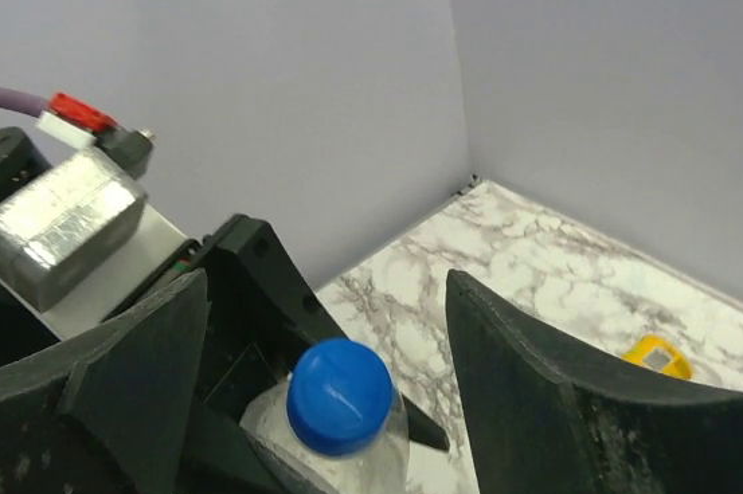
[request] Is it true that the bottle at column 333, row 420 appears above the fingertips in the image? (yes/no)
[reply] No
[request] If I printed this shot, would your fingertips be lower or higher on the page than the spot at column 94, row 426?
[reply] Higher
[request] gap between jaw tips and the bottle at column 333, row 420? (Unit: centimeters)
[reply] About 3.7 cm
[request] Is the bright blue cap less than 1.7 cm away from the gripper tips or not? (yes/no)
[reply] No
